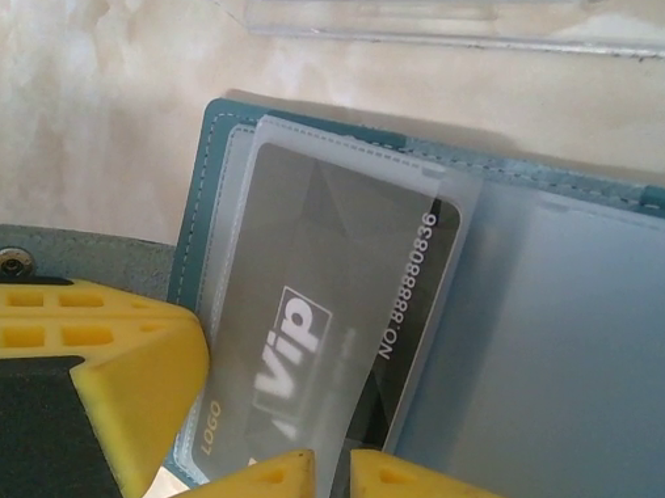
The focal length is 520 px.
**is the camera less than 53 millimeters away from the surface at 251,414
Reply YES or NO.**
NO

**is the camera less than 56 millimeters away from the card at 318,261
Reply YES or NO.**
NO

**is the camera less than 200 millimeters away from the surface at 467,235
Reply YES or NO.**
YES

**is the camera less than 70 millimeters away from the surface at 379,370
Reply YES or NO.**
NO

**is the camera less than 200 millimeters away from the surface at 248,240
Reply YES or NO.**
YES

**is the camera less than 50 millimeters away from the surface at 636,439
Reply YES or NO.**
NO

